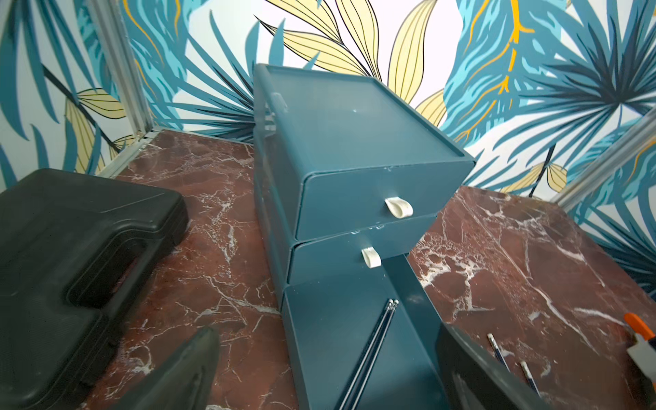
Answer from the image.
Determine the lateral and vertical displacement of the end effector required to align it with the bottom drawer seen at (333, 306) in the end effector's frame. In the end effector's frame, pointing the fingers straight at the bottom drawer seen at (333, 306) calls for a shift of 0.3 in right and 7.1 in down.
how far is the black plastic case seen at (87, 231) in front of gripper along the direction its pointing The approach-axis offset between the TCP and the black plastic case seen at (87, 231) is 6.2 in.
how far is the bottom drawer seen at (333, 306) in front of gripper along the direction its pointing The approach-axis offset between the TCP and the bottom drawer seen at (333, 306) is 6.6 in.
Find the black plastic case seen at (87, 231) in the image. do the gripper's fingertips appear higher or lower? The gripper's fingertips are lower in the image.
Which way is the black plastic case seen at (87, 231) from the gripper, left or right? To center on the black plastic case seen at (87, 231), the arm must translate left.
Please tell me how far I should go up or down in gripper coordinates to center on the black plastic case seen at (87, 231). The gripper's vertical error to the black plastic case seen at (87, 231), expressed in its own frame, is 2.2 in down.
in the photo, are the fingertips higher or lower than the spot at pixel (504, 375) In the photo, the fingertips appear higher than the spot at pixel (504, 375).
